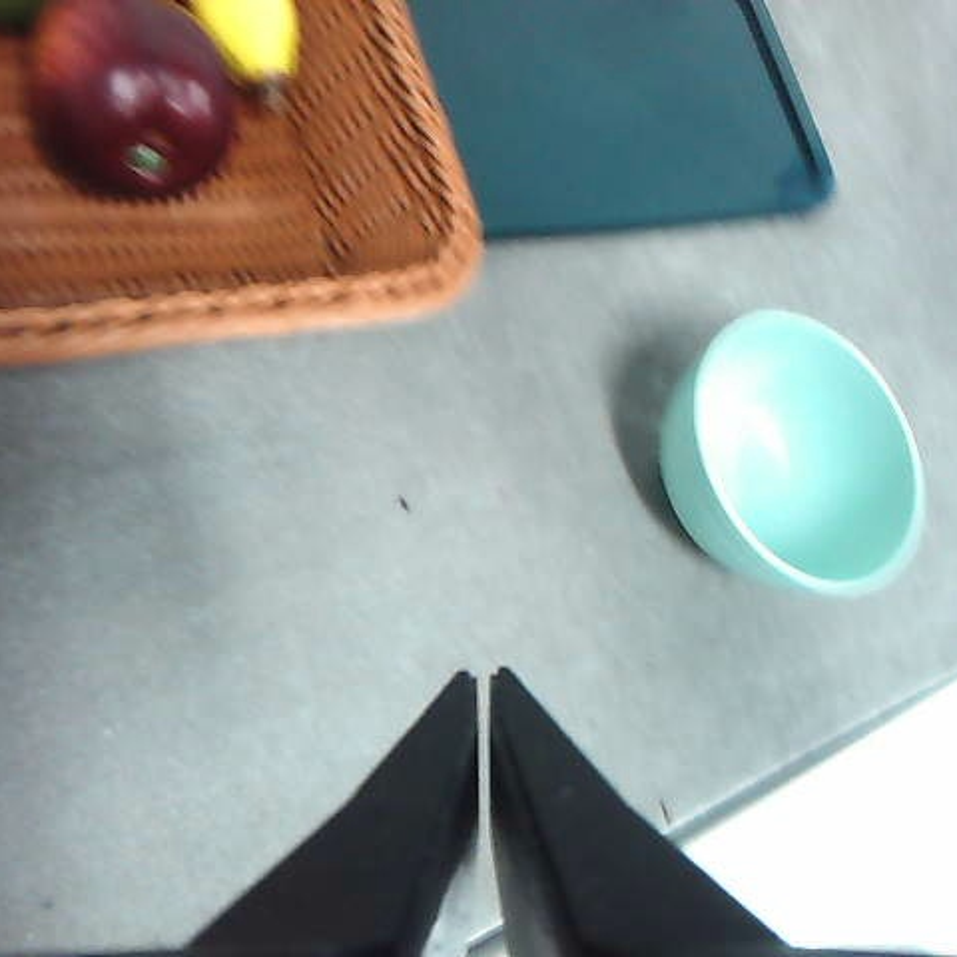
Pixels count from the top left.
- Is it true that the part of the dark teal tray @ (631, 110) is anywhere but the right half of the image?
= no
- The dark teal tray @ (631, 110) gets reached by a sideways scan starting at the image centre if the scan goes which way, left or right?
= right
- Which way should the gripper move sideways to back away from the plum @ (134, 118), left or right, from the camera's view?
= right
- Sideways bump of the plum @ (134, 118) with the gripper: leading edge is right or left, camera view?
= left
